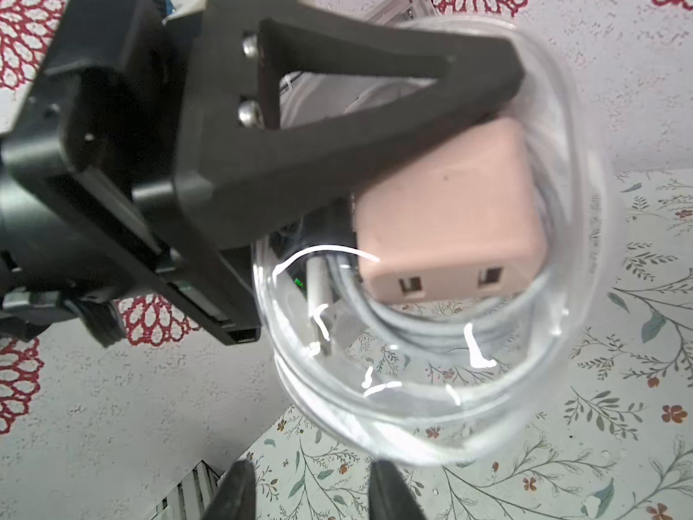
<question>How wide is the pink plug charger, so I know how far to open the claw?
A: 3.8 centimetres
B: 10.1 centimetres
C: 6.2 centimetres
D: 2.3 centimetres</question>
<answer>A: 3.8 centimetres</answer>
